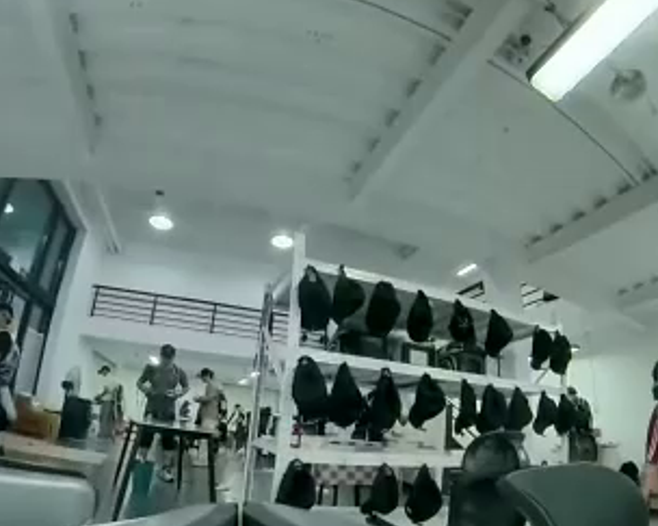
camera to the spot at pixel <475, 455> distance pls
Answer in m. Return JSON. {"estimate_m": 1.06}
camera to the spot at pixel <288, 154> distance pls
Answer in m. Return JSON. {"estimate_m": 2.38}
camera to the spot at pixel <72, 167> distance pls
Answer in m. Return JSON. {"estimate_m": 1.89}
camera to the spot at pixel <22, 213> distance pls
Answer in m. Return JSON. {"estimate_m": 3.74}
camera to the spot at pixel <46, 431> distance pls
Answer in m. Return JSON. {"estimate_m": 3.48}
camera to the spot at pixel <293, 353> distance pls
Answer in m. Return JSON. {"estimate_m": 1.31}
depth of the spot at pixel <371, 172>
Answer in m. Return JSON. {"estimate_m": 2.32}
The spot at pixel <475, 455> is how far from the spot at pixel <371, 172>? Answer in m. Return JSON. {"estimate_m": 1.82}
